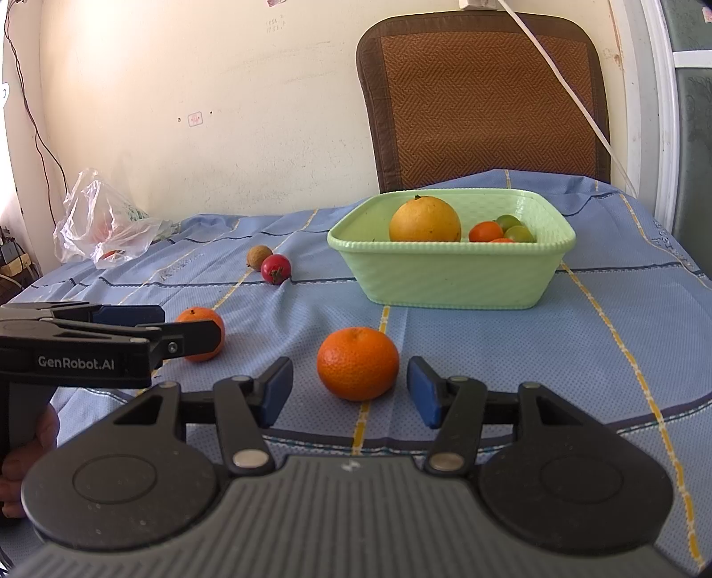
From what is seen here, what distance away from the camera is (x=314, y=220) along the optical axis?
0.502m

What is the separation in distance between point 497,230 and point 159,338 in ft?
0.881

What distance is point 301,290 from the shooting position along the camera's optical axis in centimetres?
28.0

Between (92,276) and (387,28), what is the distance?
0.600 meters

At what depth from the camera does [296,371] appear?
0.616 ft

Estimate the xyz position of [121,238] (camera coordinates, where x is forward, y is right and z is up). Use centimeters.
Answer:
(38.5, -31.7, 6.5)

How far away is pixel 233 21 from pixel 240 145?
0.237 meters

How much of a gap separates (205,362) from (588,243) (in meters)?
0.361

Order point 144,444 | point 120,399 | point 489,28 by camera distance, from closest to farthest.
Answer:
point 144,444 → point 120,399 → point 489,28

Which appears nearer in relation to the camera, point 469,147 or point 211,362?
point 211,362

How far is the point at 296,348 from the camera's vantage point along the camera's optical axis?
203 millimetres

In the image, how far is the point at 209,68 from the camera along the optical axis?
459 mm

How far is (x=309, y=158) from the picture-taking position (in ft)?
1.684

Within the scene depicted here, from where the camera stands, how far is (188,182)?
57.8 centimetres

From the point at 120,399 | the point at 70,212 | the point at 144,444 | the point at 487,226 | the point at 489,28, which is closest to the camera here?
the point at 144,444

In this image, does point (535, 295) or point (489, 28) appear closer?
point (535, 295)

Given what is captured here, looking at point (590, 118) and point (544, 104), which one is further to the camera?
point (544, 104)

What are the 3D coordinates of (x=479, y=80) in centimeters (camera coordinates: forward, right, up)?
(37.9, 18.7, 29.0)

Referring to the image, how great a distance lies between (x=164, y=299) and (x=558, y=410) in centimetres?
34.6

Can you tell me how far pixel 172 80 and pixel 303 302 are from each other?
54.7 cm

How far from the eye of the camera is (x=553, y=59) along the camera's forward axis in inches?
12.91

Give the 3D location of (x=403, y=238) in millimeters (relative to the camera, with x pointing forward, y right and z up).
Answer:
(268, 46, 38)

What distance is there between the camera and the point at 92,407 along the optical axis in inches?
6.74
